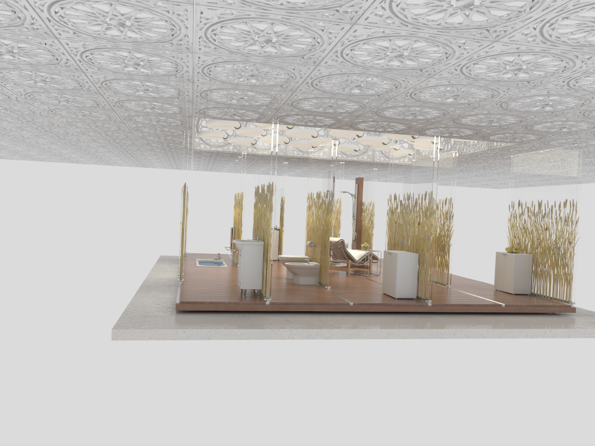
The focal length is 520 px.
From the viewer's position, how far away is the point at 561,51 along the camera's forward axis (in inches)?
178

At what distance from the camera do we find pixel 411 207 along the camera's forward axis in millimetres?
8571

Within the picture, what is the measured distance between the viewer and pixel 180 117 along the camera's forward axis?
8.59 metres

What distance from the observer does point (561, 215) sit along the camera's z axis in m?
8.63

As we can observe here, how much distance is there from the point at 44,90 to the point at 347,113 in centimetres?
422

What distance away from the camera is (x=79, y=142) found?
12.8 metres

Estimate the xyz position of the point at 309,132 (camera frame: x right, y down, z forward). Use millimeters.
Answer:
(270, -1951, 11124)

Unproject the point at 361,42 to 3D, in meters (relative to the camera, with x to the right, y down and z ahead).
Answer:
(0.55, -1.57, 4.48)

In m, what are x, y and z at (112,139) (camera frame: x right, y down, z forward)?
(-4.25, -1.93, 11.83)

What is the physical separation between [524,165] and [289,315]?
5.49 metres

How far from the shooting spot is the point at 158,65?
549 centimetres

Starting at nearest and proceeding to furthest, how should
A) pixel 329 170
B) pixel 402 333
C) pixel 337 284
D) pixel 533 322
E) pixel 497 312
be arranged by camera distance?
pixel 402 333, pixel 533 322, pixel 497 312, pixel 329 170, pixel 337 284

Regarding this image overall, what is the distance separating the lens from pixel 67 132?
1098 cm

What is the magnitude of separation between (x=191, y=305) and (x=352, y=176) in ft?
43.7

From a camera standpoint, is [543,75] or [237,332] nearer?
[543,75]

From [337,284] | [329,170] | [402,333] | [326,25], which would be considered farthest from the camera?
[337,284]

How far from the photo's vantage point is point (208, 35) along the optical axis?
4.48m

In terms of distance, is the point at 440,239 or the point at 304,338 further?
the point at 440,239

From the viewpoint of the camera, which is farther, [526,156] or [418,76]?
[526,156]

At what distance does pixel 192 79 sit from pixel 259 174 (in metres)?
2.70

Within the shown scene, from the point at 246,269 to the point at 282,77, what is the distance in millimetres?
3038

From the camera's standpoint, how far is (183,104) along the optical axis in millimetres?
7524

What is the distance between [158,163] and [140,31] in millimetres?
13753
